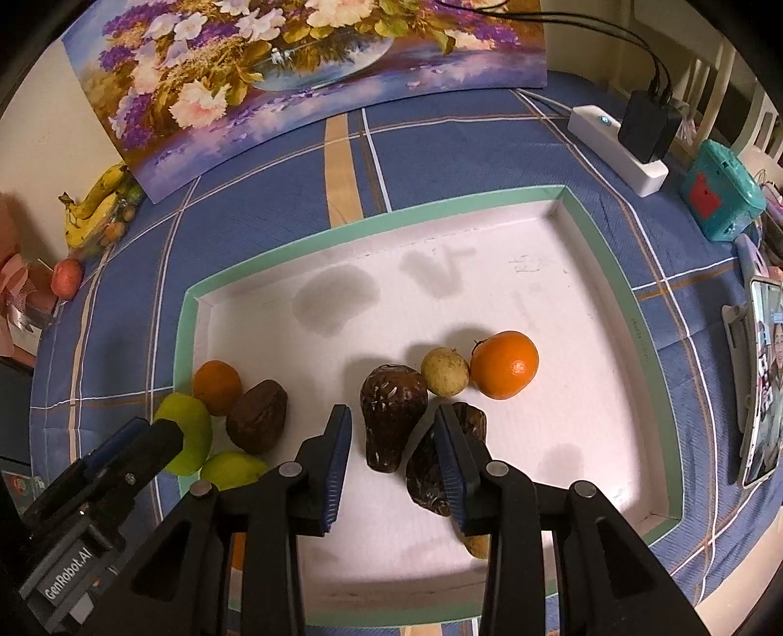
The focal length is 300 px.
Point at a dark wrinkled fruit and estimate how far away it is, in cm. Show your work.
Pixel: (392, 398)
Edge pixels: (364, 418), (420, 418)
Size in the image = 420 - 364 = 56 px
Real size ≈ 2.6 cm
Depth = focal length · real size / size in the image = 300 · 2.6 / 56 = 13.9 cm
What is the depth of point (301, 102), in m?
0.262
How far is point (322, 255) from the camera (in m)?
0.195
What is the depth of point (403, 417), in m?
0.134
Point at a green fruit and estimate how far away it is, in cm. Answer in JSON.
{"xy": [183, 409], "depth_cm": 13.4}
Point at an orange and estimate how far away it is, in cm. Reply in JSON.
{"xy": [504, 363], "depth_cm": 12.9}
